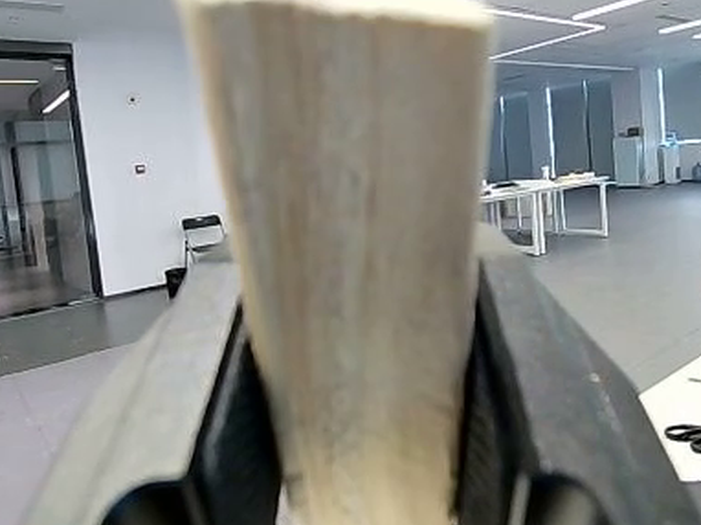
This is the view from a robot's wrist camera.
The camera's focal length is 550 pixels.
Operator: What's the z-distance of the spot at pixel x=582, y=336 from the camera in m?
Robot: 0.062 metres
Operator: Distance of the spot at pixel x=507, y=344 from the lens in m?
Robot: 0.060 metres
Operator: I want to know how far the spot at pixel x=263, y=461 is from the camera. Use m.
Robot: 0.072 metres
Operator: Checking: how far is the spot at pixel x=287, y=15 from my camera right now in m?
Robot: 0.047 metres
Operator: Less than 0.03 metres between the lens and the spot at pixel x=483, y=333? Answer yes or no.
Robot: no
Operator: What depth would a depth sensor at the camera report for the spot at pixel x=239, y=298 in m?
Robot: 0.070 metres
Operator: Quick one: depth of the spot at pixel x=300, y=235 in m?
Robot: 0.056 metres
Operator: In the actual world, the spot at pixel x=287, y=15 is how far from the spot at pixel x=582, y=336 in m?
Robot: 0.046 metres
